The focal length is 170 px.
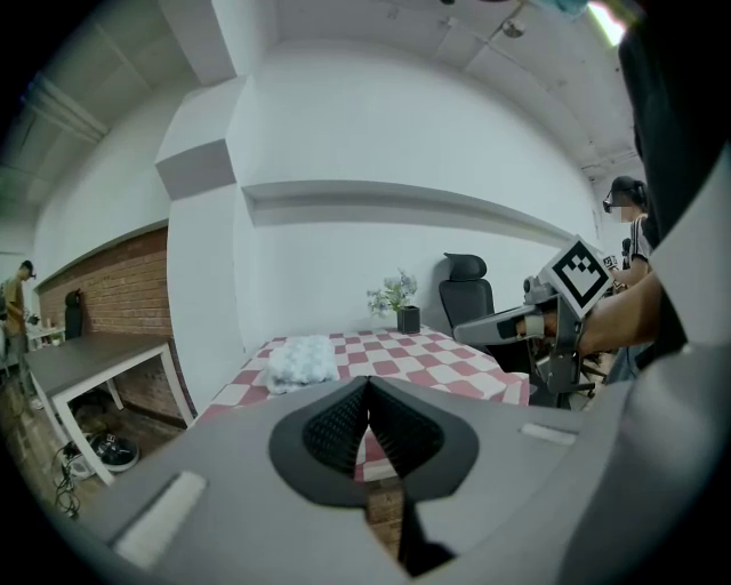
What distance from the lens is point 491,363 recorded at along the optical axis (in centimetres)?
42.3

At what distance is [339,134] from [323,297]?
84.0cm

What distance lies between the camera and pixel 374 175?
719 mm

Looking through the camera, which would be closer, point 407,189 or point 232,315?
point 232,315

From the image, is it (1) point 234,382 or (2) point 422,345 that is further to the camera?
(2) point 422,345

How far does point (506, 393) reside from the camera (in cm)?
31.2

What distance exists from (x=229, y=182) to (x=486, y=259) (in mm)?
1557

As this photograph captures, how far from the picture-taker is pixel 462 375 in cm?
39.4

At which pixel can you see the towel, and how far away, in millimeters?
(300, 361), 376 millimeters

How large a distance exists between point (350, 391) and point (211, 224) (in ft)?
2.932

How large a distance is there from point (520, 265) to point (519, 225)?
350 mm

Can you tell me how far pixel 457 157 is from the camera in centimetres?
80.4

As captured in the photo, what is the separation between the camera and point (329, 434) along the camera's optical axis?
61mm

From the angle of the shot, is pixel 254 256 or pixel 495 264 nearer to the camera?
pixel 254 256

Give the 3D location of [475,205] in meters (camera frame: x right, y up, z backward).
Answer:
(0.722, 0.562, -0.934)

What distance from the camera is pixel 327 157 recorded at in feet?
2.204

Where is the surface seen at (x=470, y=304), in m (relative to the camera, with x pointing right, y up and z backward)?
(0.590, -0.072, -0.872)

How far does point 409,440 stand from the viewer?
6.3 cm
